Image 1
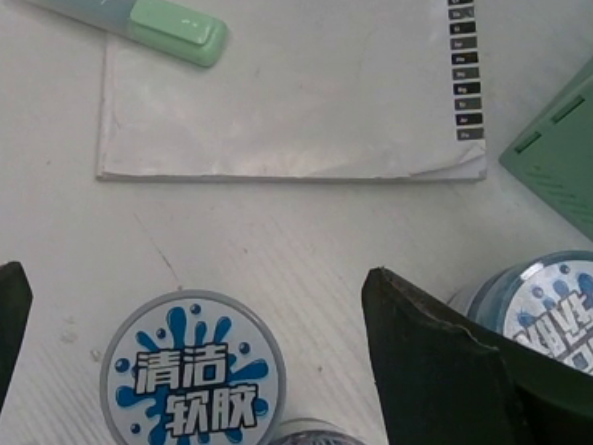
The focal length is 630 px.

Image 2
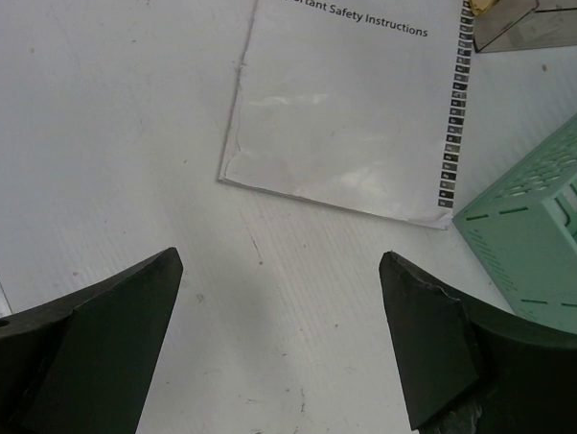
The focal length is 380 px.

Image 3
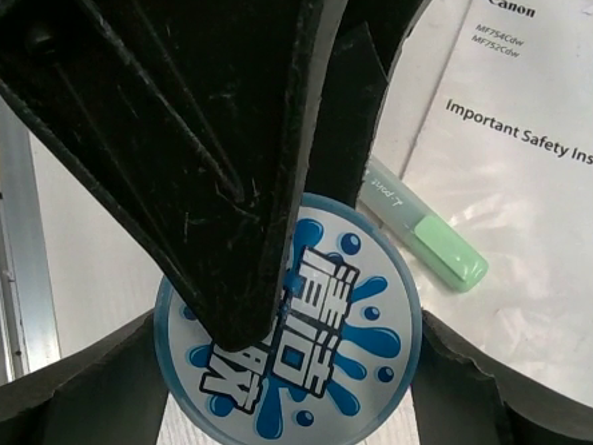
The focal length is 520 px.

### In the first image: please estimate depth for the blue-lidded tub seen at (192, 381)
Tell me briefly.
I'd say 21.2 cm.

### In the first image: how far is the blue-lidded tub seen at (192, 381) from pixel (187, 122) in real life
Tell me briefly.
Around 13.6 cm, point to point.

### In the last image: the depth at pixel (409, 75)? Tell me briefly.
Roughly 32.8 cm.

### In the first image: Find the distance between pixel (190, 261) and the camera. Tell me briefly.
Somewhere near 29.0 cm.

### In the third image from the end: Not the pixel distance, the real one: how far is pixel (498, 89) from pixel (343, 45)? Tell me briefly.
approx 8.1 cm

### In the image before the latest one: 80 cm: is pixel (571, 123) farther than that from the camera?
No.

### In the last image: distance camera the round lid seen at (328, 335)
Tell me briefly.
I'd estimate 11.8 cm.

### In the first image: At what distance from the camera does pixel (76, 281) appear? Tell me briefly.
About 28.3 cm.

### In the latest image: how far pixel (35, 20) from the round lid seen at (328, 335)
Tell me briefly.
Roughly 8.4 cm.

